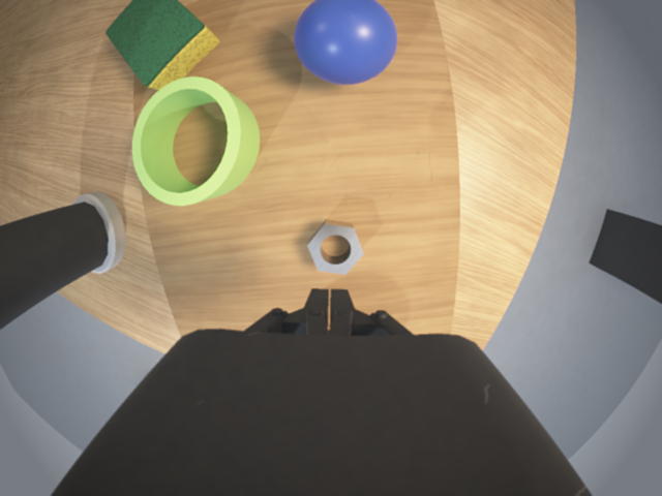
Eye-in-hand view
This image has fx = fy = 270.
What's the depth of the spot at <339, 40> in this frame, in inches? 4.8 inches
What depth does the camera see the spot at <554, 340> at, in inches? 43.0 inches
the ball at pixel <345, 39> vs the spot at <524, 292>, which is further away the spot at <524, 292>
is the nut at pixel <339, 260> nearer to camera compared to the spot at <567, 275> yes
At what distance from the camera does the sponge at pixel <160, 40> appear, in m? 0.137 metres
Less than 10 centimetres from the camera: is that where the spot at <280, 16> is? no
